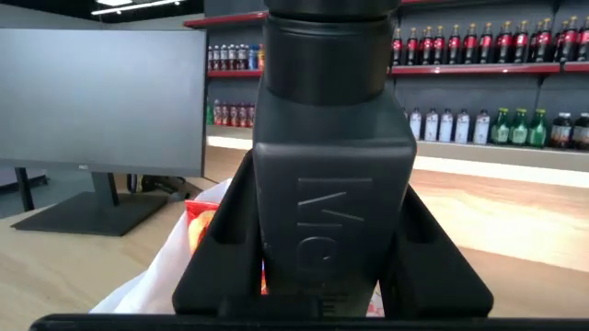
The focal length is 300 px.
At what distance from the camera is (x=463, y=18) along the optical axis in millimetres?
1533

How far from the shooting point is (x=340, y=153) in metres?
0.062

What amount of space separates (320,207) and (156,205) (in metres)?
0.683

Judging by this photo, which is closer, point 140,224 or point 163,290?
point 163,290

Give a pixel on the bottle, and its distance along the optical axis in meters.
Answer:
(331, 175), 0.064 meters

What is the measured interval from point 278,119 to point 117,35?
665 millimetres

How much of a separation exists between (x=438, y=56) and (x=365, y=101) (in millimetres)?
1684

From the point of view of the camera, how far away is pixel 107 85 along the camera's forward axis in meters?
0.594

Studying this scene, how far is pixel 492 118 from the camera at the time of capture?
155.7 centimetres

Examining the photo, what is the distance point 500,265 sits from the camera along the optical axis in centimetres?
46.8

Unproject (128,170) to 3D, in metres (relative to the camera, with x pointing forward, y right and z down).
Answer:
(0.605, -0.335, 0.004)

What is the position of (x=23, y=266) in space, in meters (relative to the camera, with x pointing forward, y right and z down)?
(0.468, -0.425, 0.152)

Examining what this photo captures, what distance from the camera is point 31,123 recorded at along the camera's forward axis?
1.978 ft

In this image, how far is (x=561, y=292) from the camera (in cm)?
40.5

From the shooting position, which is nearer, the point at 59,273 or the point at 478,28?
the point at 59,273

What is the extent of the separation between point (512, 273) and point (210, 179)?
610mm

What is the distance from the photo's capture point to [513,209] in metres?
0.475

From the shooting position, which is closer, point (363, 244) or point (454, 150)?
point (363, 244)
